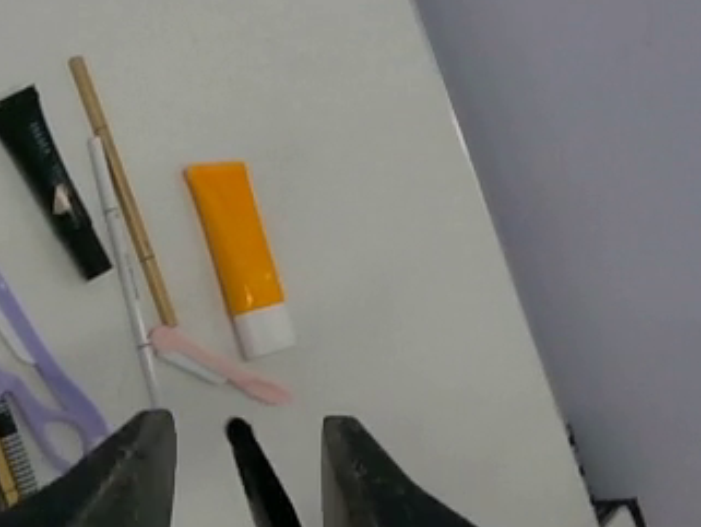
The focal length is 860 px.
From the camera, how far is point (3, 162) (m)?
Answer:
around 0.408 m
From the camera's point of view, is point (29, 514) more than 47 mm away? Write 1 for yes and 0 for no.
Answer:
1
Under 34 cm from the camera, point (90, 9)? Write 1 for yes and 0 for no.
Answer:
0
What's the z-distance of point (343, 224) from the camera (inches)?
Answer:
around 23.0 in
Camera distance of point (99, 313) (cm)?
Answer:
around 42.7 cm
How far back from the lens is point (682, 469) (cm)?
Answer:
around 73.3 cm
